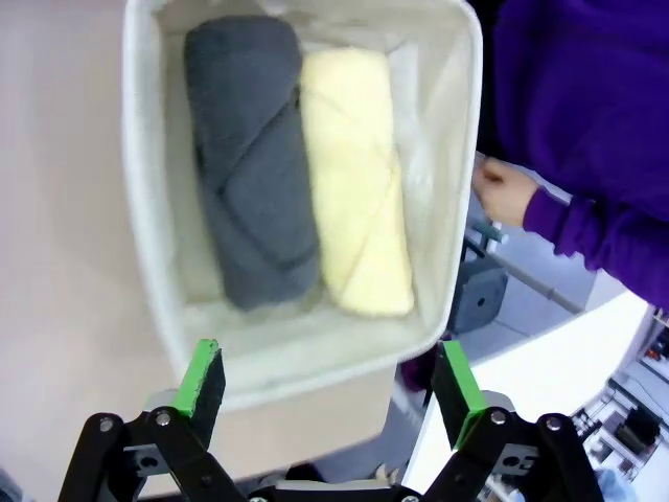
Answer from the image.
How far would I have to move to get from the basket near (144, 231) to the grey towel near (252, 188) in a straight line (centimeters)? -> 8.4 cm.
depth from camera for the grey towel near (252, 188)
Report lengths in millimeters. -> 245 mm.
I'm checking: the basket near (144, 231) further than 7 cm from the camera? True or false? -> True.
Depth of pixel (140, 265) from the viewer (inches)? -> 11.9 in.
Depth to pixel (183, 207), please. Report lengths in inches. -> 11.7 in.
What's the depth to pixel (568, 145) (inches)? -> 15.3 in.
